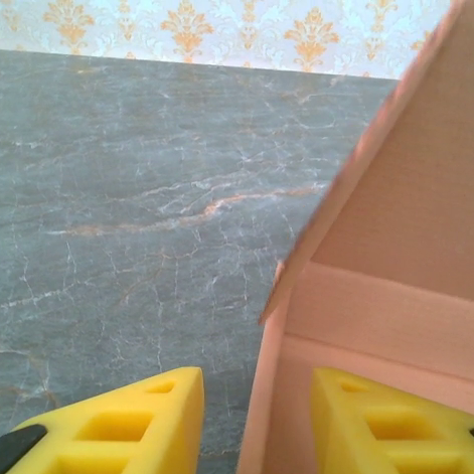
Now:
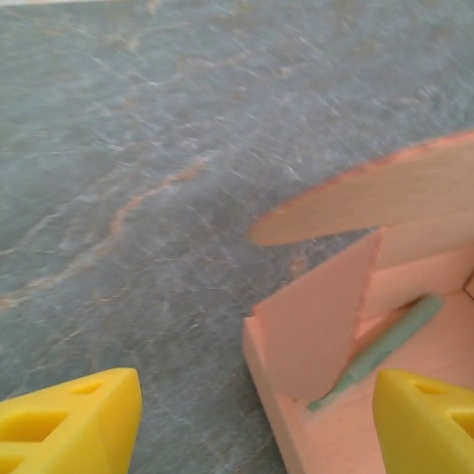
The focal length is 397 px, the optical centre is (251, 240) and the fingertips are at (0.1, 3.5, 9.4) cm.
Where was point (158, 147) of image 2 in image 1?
[281, 167]
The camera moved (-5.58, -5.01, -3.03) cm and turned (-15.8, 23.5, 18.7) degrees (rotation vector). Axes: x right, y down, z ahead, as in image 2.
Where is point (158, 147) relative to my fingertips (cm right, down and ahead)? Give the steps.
In image 1: (281, 167)
Lens distortion: small
Without the rotation = (281, 167) rotated by (15.8, -23.5, -18.7) degrees = (58, 57)
Shift in x = 58 - 158 = -100 px
Pixels from centre = 58 - 251 = -193 px
Depth = (focal length * move right - pixels from centre * move ahead) / shift = (397 * (-5.58) - (-193) * (-3.03)) / (-100) = (-2215.26 - 584.79) / (-100) = -2800.05 / (-100) = 28.0 cm
Right of the camera = (x - centre x) * depth / focal length = (158 - 251) * 28.0 / 397 = -6.6 cm
Down from the camera = (y - centre y) * depth / focal length = (147 - 240) * 28.0 / 397 = -6.6 cm
Offset = (right, down, depth) - fingertips = (-6.6, -6.6, 28.0) - (0.1, 3.5, 9.4) = (-6.7, -10.1, 18.6) cm
Would the fingertips close on that exact spot? no
